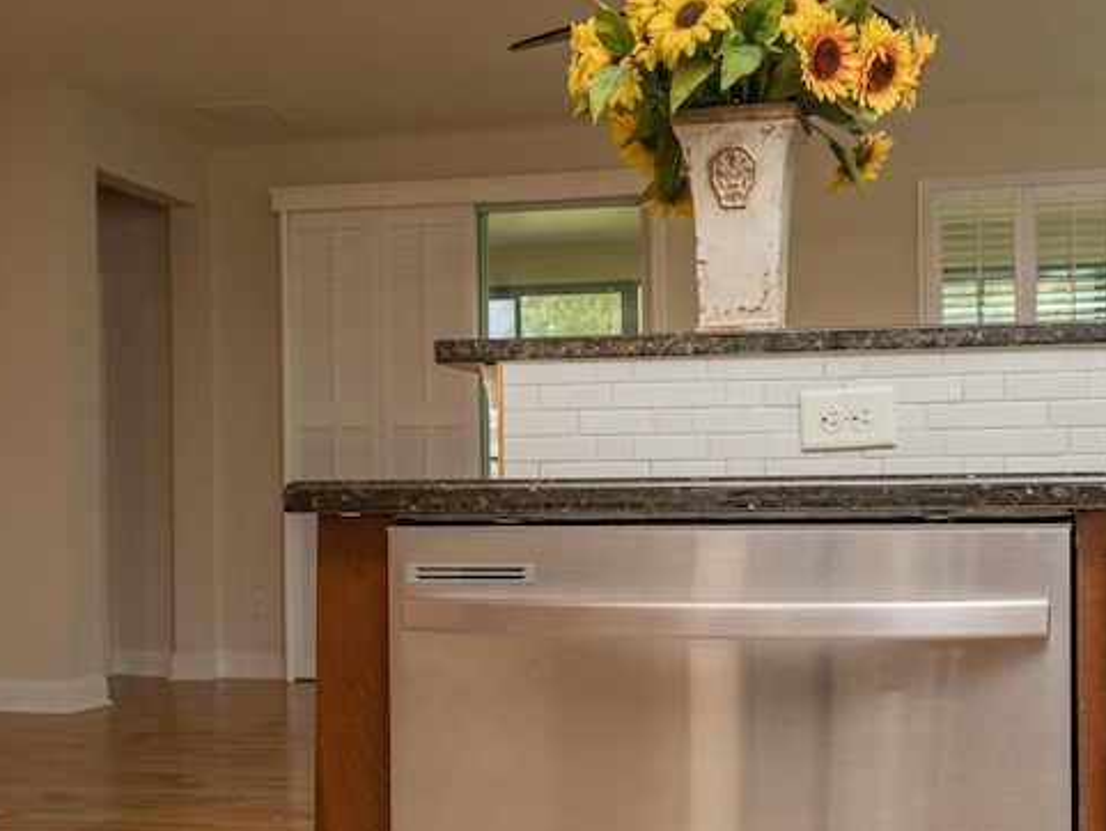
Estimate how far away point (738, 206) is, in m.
1.71
